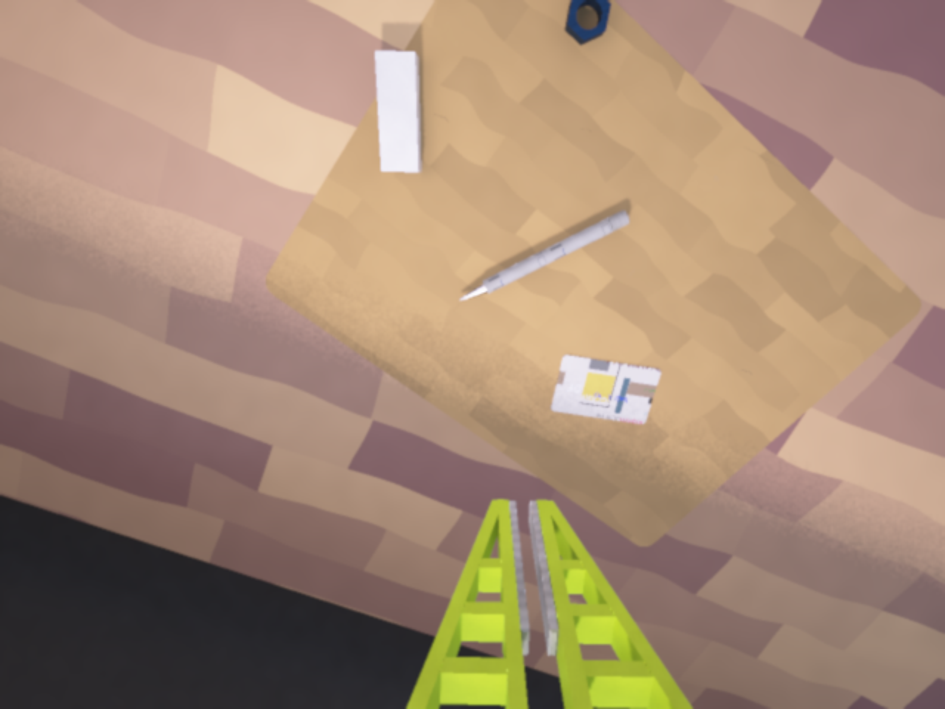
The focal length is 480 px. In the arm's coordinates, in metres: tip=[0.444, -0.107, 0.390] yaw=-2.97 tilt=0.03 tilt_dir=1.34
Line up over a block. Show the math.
Block: at (399, 110)
Spot straight below the gripper: (496, 264)
Gap right in the picture ≈ -0.070 m
Gap up in the picture ≈ 0.109 m
Picture right, in the arm's axes = (cos(yaw), sin(yaw)) = (cos(-2.97), sin(-2.97)) = (-0.985, -0.171)
Picture up, in the arm's axes = (-sin(yaw), cos(yaw)) = (0.171, -0.985)
Move = gap right · picture right + gap up · picture up = -0.070 · (-0.985, -0.171) + 0.109 · (0.171, -0.985) = (0.088, -0.095) m
New position = tip + move = (0.444, -0.107) + (0.088, -0.095) = (0.532, -0.202) m
Distance to move = √(0.088² + (-0.095)²) = 0.129 m
Lined up before the move (within 0.02 m)? 0.129 ≥ 0.02, so no
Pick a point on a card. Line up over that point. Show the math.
Card: at (604, 389)
Spot straight below the gripper: (496, 264)
Gap right in the picture ≈ 0.097 m
Gap up in the picture ≈ -0.107 m
Picture right, in the arm's axes = (cos(yaw), sin(yaw)) = (cos(-2.97), sin(-2.97)) = (-0.985, -0.171)
Picture up, in the arm's axes = (-sin(yaw), cos(yaw)) = (0.171, -0.985)
Move = gap right · picture right + gap up · picture up = 0.097 · (-0.985, -0.171) + (-0.107) · (0.171, -0.985) = (-0.114, 0.089) m
New position = tip + move = (0.444, -0.107) + (-0.114, 0.089) = (0.330, -0.018) m
Distance to move = √((-0.114)² + 0.089²) = 0.145 m
Lined up before the move (within 0.02 m)? 0.145 ≥ 0.02, so no
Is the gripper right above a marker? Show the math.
Marker: at (551, 254)
Spot straight below the gripper: (496, 264)
Gap right in the picture ≈ 0.042 m
Gap up in the picture ≈ 0.010 m
Picture right, in the arm's axes = (cos(yaw), sin(yaw)) = (cos(-2.97), sin(-2.97)) = (-0.985, -0.171)
Picture up, in the arm's axes = (-sin(yaw), cos(yaw)) = (0.171, -0.985)
Move = gap right · picture right + gap up · picture up = 0.042 · (-0.985, -0.171) + 0.010 · (0.171, -0.985) = (-0.040, -0.017) m
New position = tip + move = (0.444, -0.107) + (-0.040, -0.017) = (0.404, -0.124) m
Distance to move = √((-0.040)² + (-0.017)²) = 0.043 m
Lined up (within 0.02 m)? 0.043 ≥ 0.02, so no
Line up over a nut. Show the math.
Nut: at (578, 30)
Spot straight below the gripper: (496, 264)
Gap right in the picture ≈ 0.050 m
Gap up in the picture ≈ 0.157 m
Picture right, in the arm's axes = (cos(yaw), sin(yaw)) = (cos(-2.97), sin(-2.97)) = (-0.985, -0.171)
Picture up, in the arm's axes = (-sin(yaw), cos(yaw)) = (0.171, -0.985)
Move = gap right · picture right + gap up · picture up = 0.050 · (-0.985, -0.171) + 0.157 · (0.171, -0.985) = (-0.022, -0.163) m
New position = tip + move = (0.444, -0.107) + (-0.022, -0.163) = (0.422, -0.270) m
Distance to move = √((-0.022)² + (-0.163)²) = 0.164 m
Lined up before the move (within 0.02 m)? 0.164 ≥ 0.02, so no
